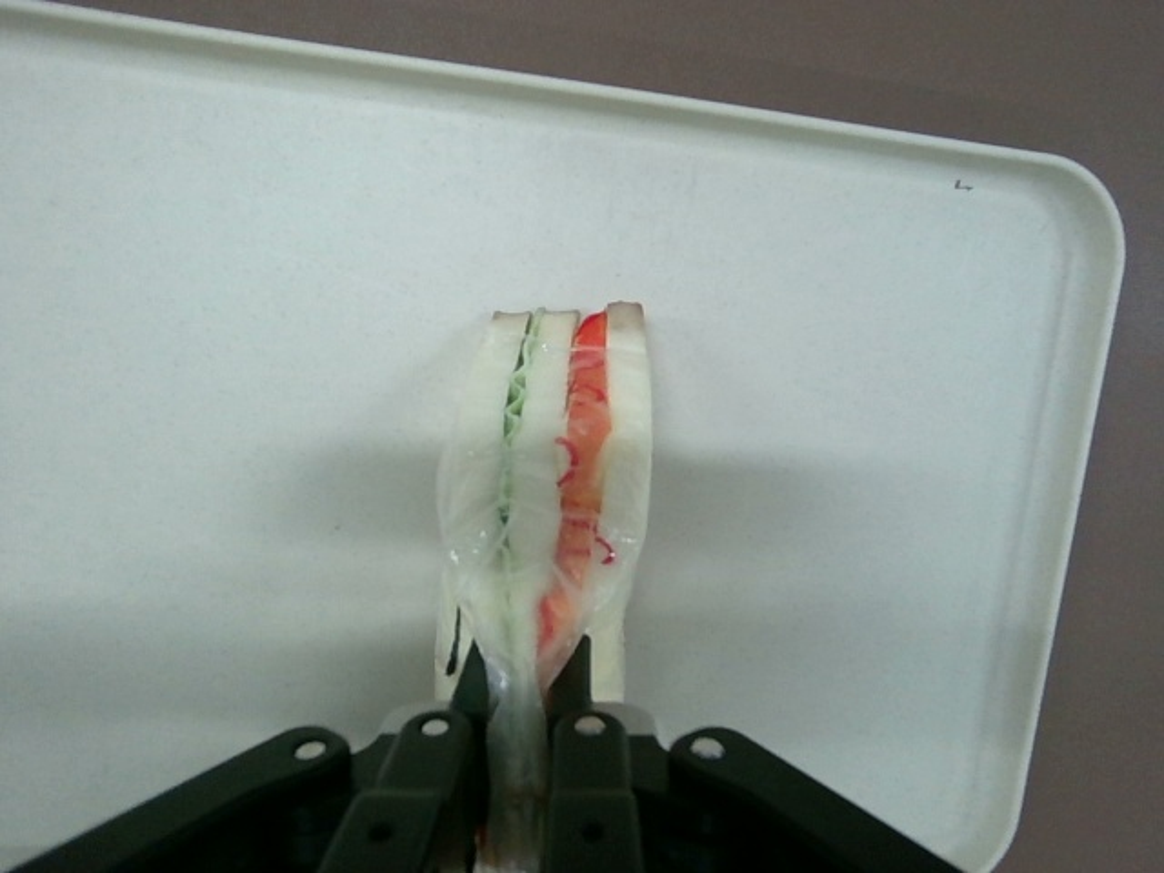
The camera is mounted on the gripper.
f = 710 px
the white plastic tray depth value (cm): 20.8
